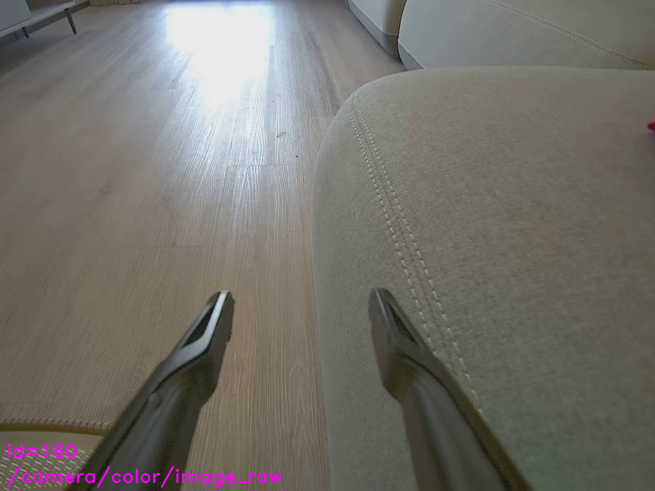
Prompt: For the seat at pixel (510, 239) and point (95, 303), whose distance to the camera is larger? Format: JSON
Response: {"result": "point (95, 303)"}

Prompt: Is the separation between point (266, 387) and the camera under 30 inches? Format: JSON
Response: {"result": true}

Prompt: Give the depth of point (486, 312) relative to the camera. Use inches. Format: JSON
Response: {"result_in": 6.0}

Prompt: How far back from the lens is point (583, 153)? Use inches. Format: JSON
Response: {"result_in": 8.5}

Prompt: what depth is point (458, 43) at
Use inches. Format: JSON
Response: {"result_in": 36.3}

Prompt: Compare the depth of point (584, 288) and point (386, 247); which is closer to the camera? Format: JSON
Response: {"result": "point (584, 288)"}

